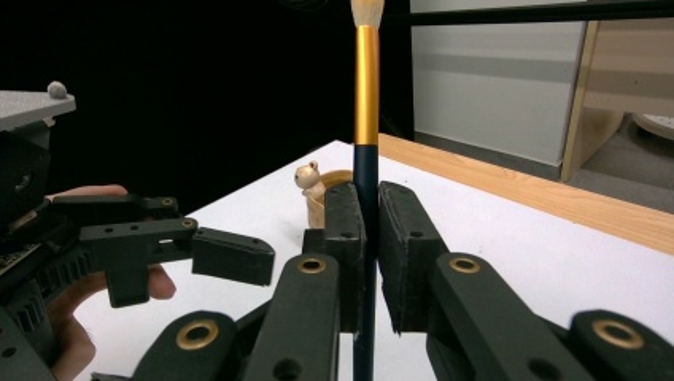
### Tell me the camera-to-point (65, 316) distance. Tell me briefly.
I'd say 0.174 metres.

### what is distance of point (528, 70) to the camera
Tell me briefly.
Close to 1.290 metres.

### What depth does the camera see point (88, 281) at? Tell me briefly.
I'd say 0.176 metres.

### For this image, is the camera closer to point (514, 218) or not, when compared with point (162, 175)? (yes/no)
yes

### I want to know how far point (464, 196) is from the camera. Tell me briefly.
Approximately 0.434 metres.

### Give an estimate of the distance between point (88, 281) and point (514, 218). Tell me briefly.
0.385 metres or so.

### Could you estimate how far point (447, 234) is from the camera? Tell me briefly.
About 0.380 metres from the camera.

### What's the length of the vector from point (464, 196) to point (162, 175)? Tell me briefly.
Approximately 0.735 metres.

